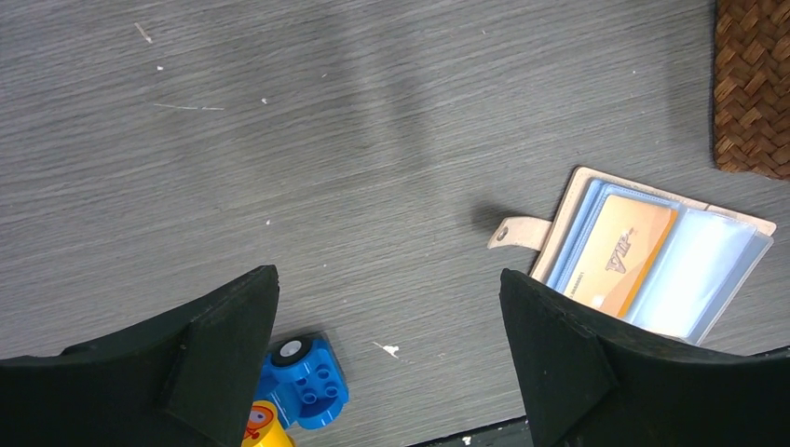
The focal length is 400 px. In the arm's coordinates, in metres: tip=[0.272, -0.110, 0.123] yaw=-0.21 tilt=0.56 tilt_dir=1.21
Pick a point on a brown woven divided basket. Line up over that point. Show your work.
Brown woven divided basket: pixel (753, 27)
Going straight down, the gripper lands at: (372, 199)
Error right in the image ≈ 0.200 m
Error up in the image ≈ 0.098 m
Image right, in the arm's axes = (cos(yaw), sin(yaw)) = (cos(-0.21), sin(-0.21)) = (0.978, -0.208)
Image up, in the arm's axes = (-sin(yaw), cos(yaw)) = (0.208, 0.978)
Move = error right × image right + error up × image up = 0.200 × (0.978, -0.208) + 0.098 × (0.208, 0.978) = (0.216, 0.054) m
New position = tip + move = (0.272, -0.110) + (0.216, 0.054) = (0.488, -0.056) m
Distance to move = √(0.216² + 0.054²) = 0.223 m
Already lined up (within 0.02 m)? 0.223 ≥ 0.02, so no
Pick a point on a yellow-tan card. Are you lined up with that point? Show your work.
Yellow-tan card: pixel (632, 225)
Going straight down, the gripper lands at: (372, 199)
Error right in the image ≈ 0.172 m
Error up in the image ≈ -0.019 m
Image right, in the arm's axes = (cos(yaw), sin(yaw)) = (cos(-0.21), sin(-0.21)) = (0.978, -0.208)
Image up, in the arm's axes = (-sin(yaw), cos(yaw)) = (0.208, 0.978)
Move = error right × image right + error up × image up = 0.172 × (0.978, -0.208) + (-0.019) × (0.208, 0.978) = (0.164, -0.054) m
New position = tip + move = (0.272, -0.110) + (0.164, -0.054) = (0.436, -0.164) m
Distance to move = √(0.164² + (-0.054)²) = 0.173 m
Lined up (within 0.02 m)? 0.173 ≥ 0.02, so no
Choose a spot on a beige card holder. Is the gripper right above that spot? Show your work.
Beige card holder: pixel (533, 233)
Going straight down, the gripper lands at: (372, 199)
Error right in the image ≈ 0.107 m
Error up in the image ≈ -0.025 m
Image right, in the arm's axes = (cos(yaw), sin(yaw)) = (cos(-0.21), sin(-0.21)) = (0.978, -0.208)
Image up, in the arm's axes = (-sin(yaw), cos(yaw)) = (0.208, 0.978)
Move = error right × image right + error up × image up = 0.107 × (0.978, -0.208) + (-0.025) × (0.208, 0.978) = (0.099, -0.047) m
New position = tip + move = (0.272, -0.110) + (0.099, -0.047) = (0.371, -0.157) m
Distance to move = √(0.099² + (-0.047)²) = 0.110 m
Lined up (within 0.02 m)? 0.110 ≥ 0.02, so no
